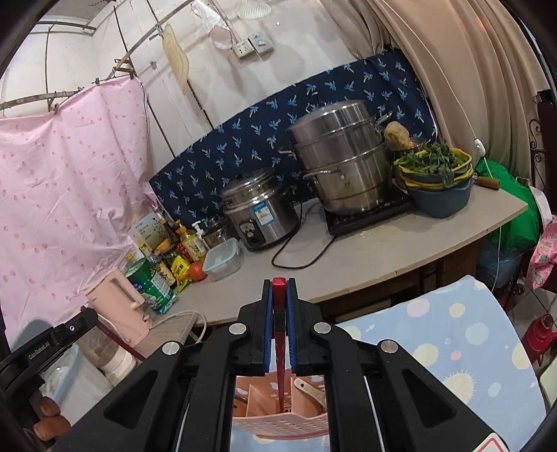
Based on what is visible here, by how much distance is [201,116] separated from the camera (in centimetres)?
93.1

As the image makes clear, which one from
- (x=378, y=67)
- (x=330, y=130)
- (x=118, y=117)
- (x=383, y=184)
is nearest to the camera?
(x=330, y=130)

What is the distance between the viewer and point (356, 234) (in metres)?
0.611

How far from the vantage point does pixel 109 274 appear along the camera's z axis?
0.503m

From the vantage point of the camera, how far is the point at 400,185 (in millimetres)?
623

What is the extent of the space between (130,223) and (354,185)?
1.011 metres

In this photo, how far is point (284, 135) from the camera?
84.7 cm

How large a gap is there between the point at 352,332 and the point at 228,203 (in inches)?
22.74

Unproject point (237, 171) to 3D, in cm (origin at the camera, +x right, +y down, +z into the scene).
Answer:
(-19.3, -28.3, 94.9)

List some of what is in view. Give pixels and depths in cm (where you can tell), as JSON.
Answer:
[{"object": "red chopstick", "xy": [279, 334]}, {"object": "holder", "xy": [279, 422]}, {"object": "pale spoon", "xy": [310, 388], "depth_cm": 22.8}]

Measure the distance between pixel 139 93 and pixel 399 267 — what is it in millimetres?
1421

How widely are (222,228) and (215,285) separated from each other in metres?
0.307

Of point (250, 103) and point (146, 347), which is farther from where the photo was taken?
point (250, 103)

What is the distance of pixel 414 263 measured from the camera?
0.403 m

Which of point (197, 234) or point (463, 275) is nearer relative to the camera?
point (463, 275)

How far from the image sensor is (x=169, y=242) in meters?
0.969

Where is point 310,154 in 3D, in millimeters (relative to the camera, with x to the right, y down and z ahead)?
(85, -221, 572)

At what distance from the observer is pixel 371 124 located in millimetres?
497
